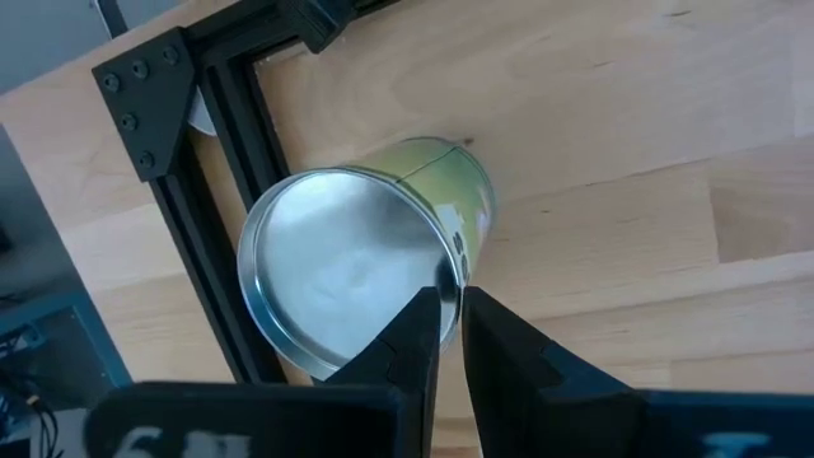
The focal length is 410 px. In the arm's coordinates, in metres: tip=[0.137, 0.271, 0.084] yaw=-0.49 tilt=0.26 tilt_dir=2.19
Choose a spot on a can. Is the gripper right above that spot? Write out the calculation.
Can: pixel (365, 229)
Spot straight below the gripper: (479, 227)
Gap right in the image ≈ -0.026 m
Gap up in the image ≈ 0.017 m
Image right, in the arm's axes = (cos(yaw), sin(yaw)) = (cos(-0.49), sin(-0.49)) = (0.882, -0.471)
Image up, in the arm's axes = (-sin(yaw), cos(yaw)) = (0.471, 0.882)
Move = gap right × image right + gap up × image up = -0.026 × (0.882, -0.471) + 0.017 × (0.471, 0.882) = (-0.015, 0.027) m
Target = tip + move = (0.137, 0.271) + (-0.015, 0.027) = (0.122, 0.298) m
Length of the move = √((-0.015)² + 0.027²) = 0.031 m
Lined up (within 0.02 m)? 0.031 ≥ 0.02, so no
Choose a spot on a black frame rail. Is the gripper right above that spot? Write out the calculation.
Black frame rail: pixel (201, 56)
Spot straight below the gripper: (479, 227)
Gap right in the image ≈ -0.129 m
Gap up in the image ≈ 0.081 m
Image right, in the arm's axes = (cos(yaw), sin(yaw)) = (cos(-0.49), sin(-0.49)) = (0.882, -0.471)
Image up, in the arm's axes = (-sin(yaw), cos(yaw)) = (0.471, 0.882)
Move = gap right × image right + gap up × image up = -0.129 × (0.882, -0.471) + 0.081 × (0.471, 0.882) = (-0.076, 0.132) m
Target = tip + move = (0.137, 0.271) + (-0.076, 0.132) = (0.061, 0.403) m
Length of the move = √((-0.076)² + 0.132²) = 0.152 m
Lined up (within 0.02 m)? 0.152 ≥ 0.02, so no
